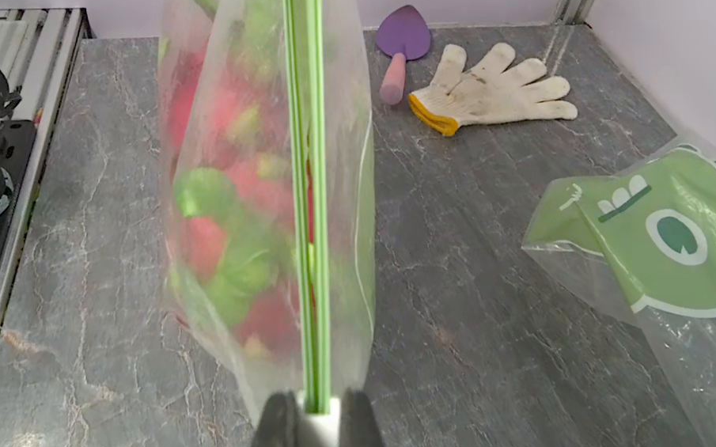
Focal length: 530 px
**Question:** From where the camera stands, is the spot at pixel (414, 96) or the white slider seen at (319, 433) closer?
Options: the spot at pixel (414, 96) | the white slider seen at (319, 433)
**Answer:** the white slider seen at (319, 433)

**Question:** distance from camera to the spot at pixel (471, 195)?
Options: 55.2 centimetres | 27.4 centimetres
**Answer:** 55.2 centimetres

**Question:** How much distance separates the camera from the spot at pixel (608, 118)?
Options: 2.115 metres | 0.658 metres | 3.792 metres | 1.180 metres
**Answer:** 0.658 metres

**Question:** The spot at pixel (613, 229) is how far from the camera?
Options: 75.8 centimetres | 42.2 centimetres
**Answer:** 42.2 centimetres

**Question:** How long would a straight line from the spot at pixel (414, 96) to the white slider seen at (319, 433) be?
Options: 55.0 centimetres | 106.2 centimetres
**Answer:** 55.0 centimetres

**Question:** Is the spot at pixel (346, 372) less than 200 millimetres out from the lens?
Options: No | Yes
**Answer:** Yes

